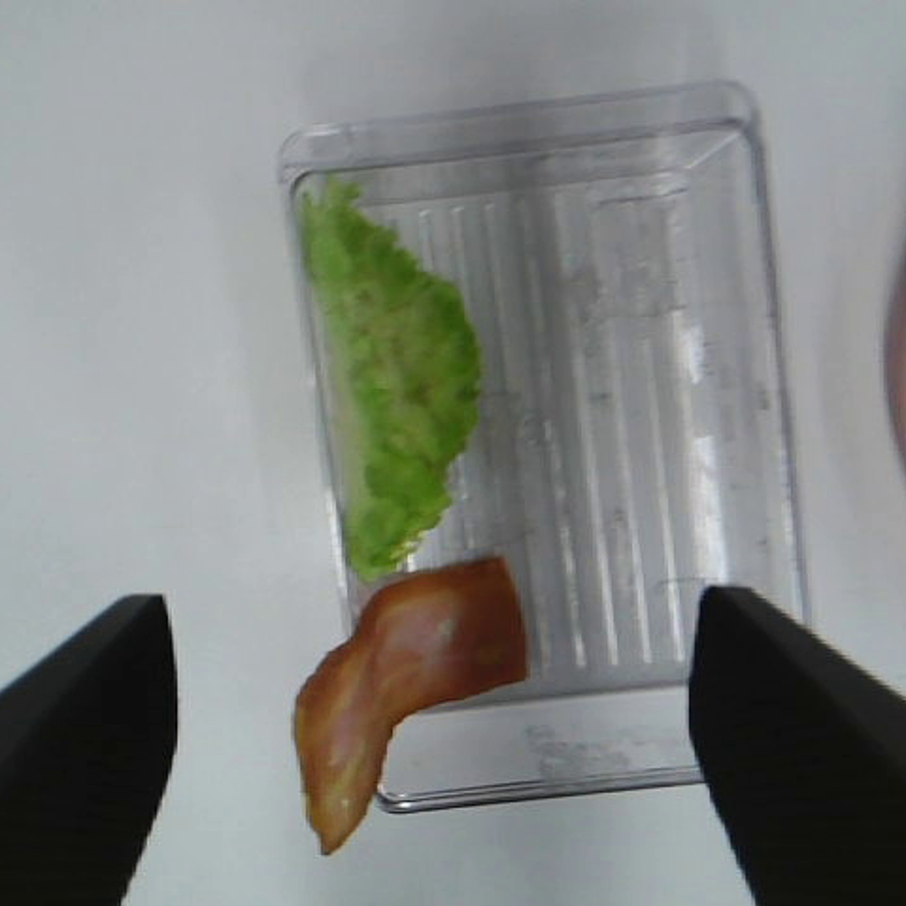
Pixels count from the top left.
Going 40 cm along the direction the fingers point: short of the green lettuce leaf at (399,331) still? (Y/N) N
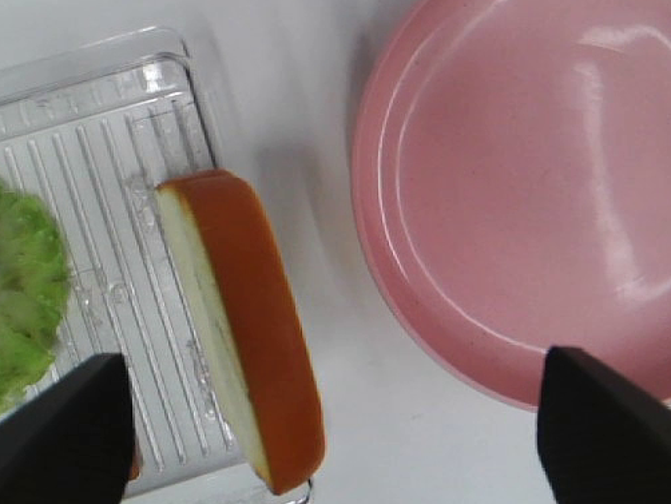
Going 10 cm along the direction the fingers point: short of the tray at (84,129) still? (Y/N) Y
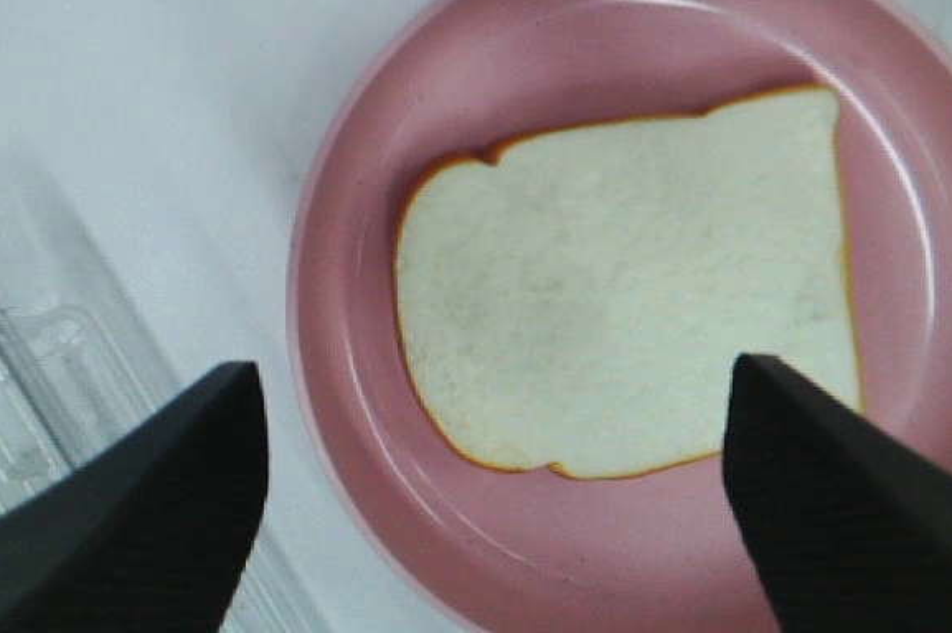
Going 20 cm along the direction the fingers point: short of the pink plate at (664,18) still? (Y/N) N
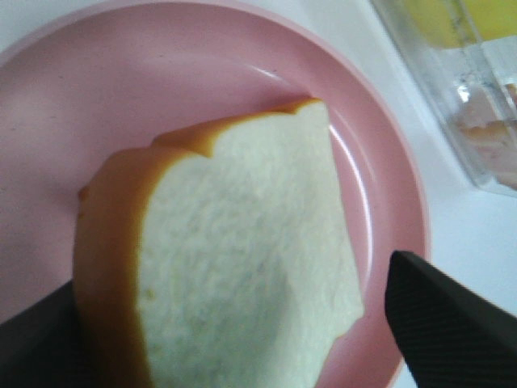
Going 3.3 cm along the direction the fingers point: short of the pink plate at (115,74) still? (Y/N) Y
